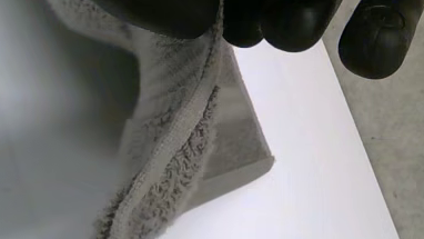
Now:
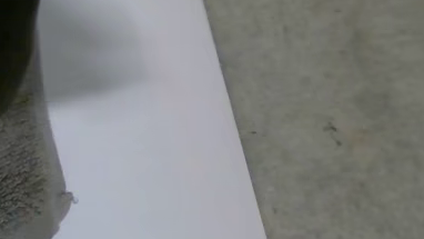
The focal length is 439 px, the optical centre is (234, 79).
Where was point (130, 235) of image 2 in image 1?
[291, 200]
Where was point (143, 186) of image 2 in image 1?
[296, 172]
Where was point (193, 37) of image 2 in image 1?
[320, 74]
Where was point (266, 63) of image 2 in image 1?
[376, 87]
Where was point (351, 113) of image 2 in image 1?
out of view
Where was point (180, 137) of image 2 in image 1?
[317, 142]
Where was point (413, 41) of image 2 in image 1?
out of view
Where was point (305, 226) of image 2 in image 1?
[420, 206]
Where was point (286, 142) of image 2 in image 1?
[398, 143]
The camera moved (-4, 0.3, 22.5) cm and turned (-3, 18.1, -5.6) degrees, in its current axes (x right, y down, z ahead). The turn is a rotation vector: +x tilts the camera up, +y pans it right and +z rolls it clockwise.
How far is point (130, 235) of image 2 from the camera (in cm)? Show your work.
Same point in image 1: (291, 200)
Lens distortion: small
With the camera's turn undone = (291, 200) rotated by (3, -18.1, 5.6) degrees = (140, 175)
Shift in y = 175 - 235 = -60 px
Pixels from centre = 175 - 79 = 96 px
Depth = (focal length * move down - pixels from centre * move ahead) / shift = (439 * 0.3 - 96 * 22.5) / (-60) = (131.7 - 2160) / (-60) = -2028.3 / (-60) = 33.8 cm
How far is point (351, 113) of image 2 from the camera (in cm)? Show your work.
Same point in image 1: out of view, so can't triangulate
Estimated depth: about 48.4 cm
